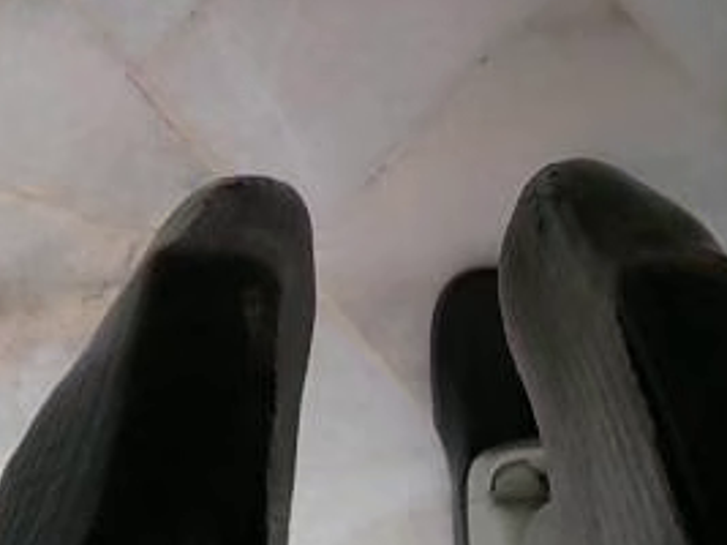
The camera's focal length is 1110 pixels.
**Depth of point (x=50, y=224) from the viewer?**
652 mm.

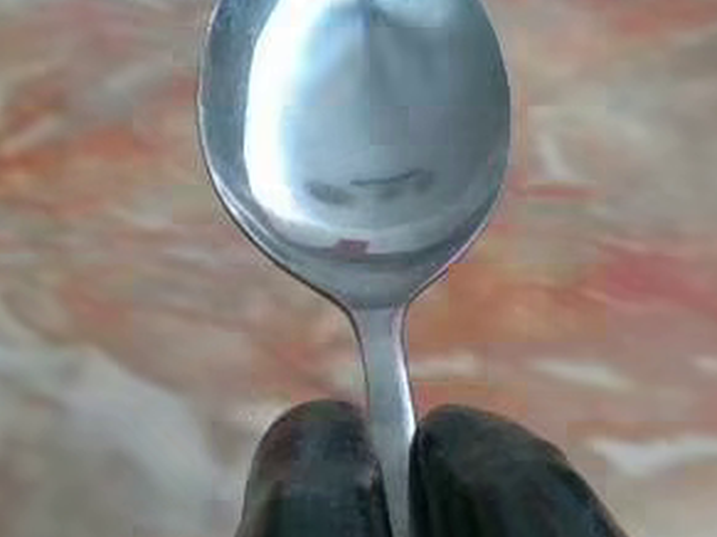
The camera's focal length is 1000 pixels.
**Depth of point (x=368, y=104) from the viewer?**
129 mm.

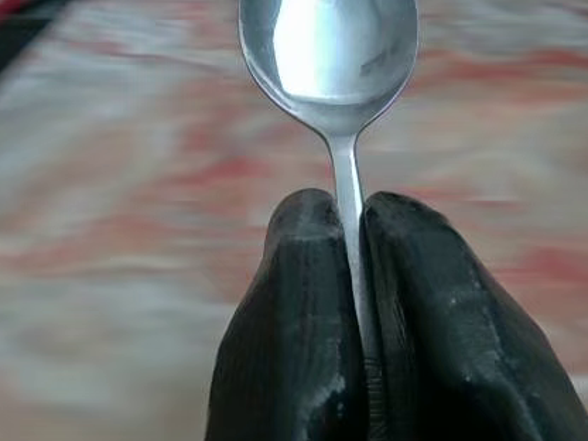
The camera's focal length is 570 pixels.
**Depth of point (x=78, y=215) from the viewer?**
262 mm.

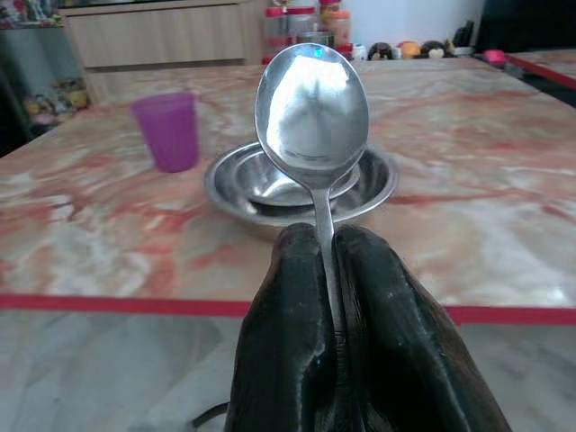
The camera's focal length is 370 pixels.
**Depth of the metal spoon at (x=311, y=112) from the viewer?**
126 mm.

